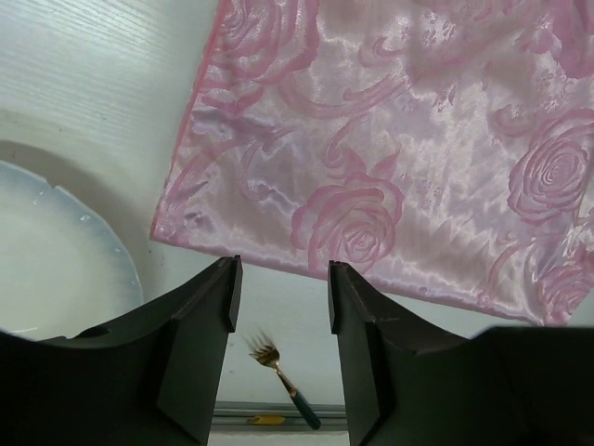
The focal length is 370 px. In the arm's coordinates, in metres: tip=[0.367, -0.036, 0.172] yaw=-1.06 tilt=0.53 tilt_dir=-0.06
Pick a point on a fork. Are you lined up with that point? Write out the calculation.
Fork: at (264, 352)
Spot straight below the gripper: (230, 166)
Gap right in the picture ~ 0.024 m
Gap up in the picture ~ -0.209 m
Picture right, in the arm's axes = (cos(yaw), sin(yaw)) = (cos(-1.06), sin(-1.06)) = (0.489, -0.872)
Picture up, in the arm's axes = (-sin(yaw), cos(yaw)) = (0.872, 0.489)
Move = gap right * picture right + gap up * picture up = 0.024 * (0.489, -0.872) + (-0.209) * (0.872, 0.489) = (-0.171, -0.123) m
Target = tip + move = (0.367, -0.036) + (-0.171, -0.123) = (0.196, -0.159) m
Distance to move = sqrt((-0.171)**2 + (-0.123)**2) = 0.211 m
Lined up (within 0.02 m)? 0.211 >= 0.02, so no
